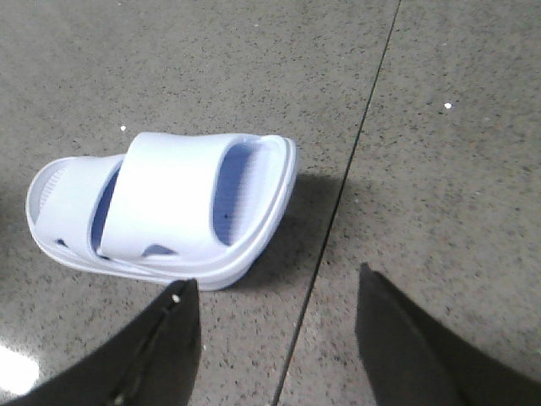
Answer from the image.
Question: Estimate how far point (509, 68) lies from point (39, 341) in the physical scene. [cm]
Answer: 44cm

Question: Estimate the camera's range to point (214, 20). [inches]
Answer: 20in

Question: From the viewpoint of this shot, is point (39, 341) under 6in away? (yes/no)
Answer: no

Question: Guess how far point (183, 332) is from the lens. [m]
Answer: 0.10m

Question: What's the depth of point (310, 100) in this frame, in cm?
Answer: 40cm

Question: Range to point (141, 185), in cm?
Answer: 27cm

